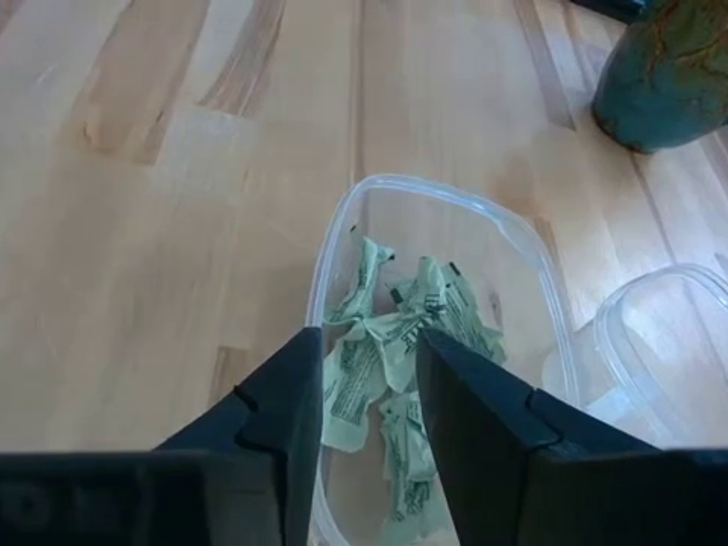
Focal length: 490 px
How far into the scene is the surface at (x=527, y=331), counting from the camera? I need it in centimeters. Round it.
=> I'd estimate 25 centimeters.
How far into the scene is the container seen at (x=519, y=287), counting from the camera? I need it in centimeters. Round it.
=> I'd estimate 26 centimeters.
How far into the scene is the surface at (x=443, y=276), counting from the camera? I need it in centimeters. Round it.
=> I'd estimate 21 centimeters.
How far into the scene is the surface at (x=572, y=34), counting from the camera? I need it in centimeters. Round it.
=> I'd estimate 45 centimeters.
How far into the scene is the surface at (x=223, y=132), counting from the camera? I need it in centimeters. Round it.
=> I'd estimate 24 centimeters.
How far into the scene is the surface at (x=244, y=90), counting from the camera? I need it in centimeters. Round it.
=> I'd estimate 27 centimeters.
